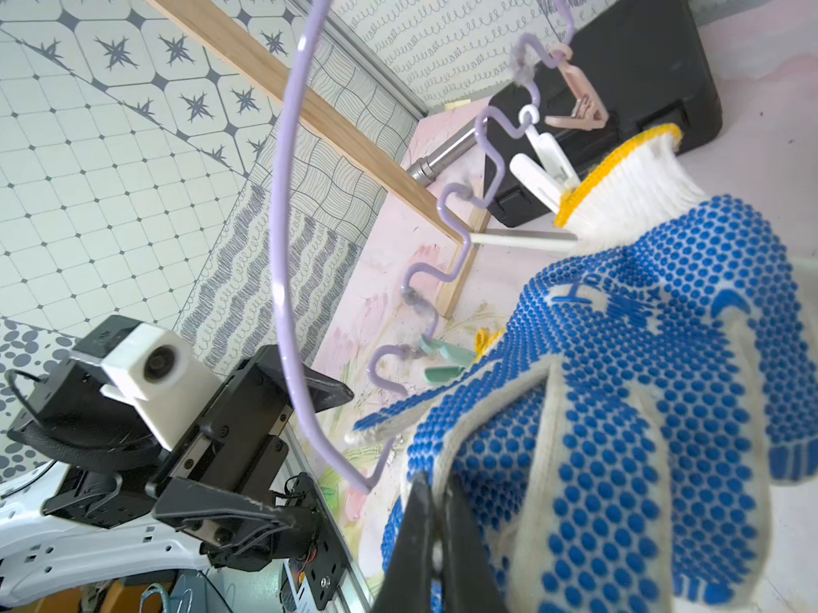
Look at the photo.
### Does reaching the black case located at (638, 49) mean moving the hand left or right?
Pretty sure it's right.

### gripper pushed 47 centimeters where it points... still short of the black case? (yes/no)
No

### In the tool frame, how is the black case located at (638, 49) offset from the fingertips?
Shift 19.7 centimeters to the right, 14.2 centimeters up and 33.7 centimeters forward.

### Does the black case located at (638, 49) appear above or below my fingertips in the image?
In the image, the black case located at (638, 49) is above the fingertips.

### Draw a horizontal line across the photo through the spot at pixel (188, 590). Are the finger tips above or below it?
The finger tips appear above the spot at pixel (188, 590) in the photo.

